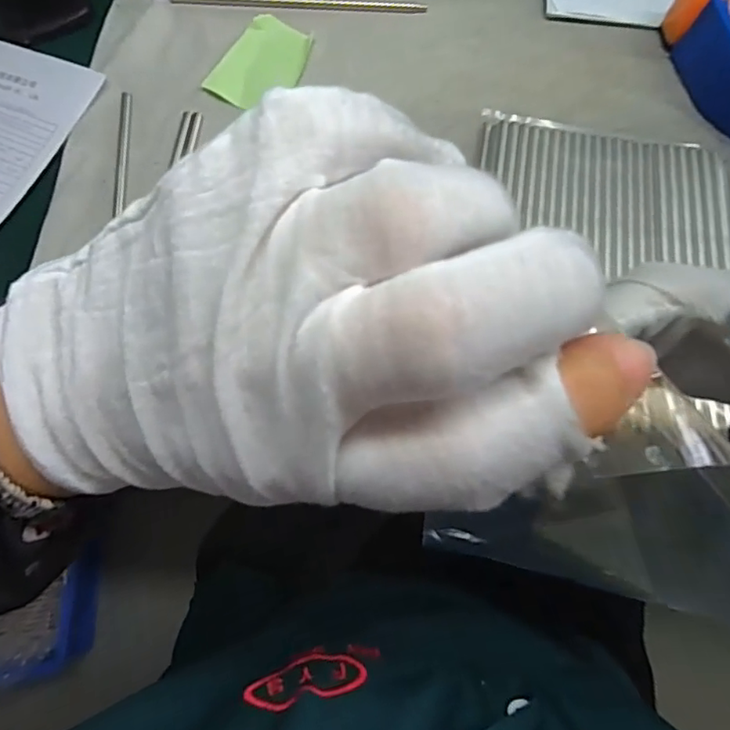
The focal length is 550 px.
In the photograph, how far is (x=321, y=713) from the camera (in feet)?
0.746

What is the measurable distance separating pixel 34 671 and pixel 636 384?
3.576ft

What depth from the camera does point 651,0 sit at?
43.5 centimetres

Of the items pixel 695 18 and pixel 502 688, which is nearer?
pixel 502 688

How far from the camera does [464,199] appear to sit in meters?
0.088

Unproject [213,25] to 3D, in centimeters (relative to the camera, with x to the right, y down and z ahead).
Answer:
(-13.3, -30.0, 43.7)

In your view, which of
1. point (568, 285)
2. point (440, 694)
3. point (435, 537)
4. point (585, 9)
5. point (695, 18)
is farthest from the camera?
point (585, 9)

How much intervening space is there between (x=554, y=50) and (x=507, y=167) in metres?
0.146

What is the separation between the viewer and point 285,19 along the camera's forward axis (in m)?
0.431

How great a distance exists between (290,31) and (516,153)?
220 millimetres

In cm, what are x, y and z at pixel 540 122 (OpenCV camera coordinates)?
(13.8, -19.4, 40.1)

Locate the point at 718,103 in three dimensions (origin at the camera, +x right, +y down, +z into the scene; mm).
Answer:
(283, -210, 401)

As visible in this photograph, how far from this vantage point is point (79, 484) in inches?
5.51

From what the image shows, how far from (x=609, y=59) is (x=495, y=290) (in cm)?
47.8

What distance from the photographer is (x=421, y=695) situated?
253 millimetres

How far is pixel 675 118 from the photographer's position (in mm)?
411

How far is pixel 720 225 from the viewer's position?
14.37 inches

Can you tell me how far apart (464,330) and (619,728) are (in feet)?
0.792

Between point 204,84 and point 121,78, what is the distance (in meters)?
0.070

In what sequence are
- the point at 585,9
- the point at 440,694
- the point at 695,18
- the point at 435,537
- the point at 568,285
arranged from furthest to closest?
the point at 585,9, the point at 695,18, the point at 435,537, the point at 440,694, the point at 568,285

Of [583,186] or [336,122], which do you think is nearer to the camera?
[336,122]

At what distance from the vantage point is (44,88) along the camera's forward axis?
1.338 feet

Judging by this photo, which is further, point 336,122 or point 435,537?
point 435,537
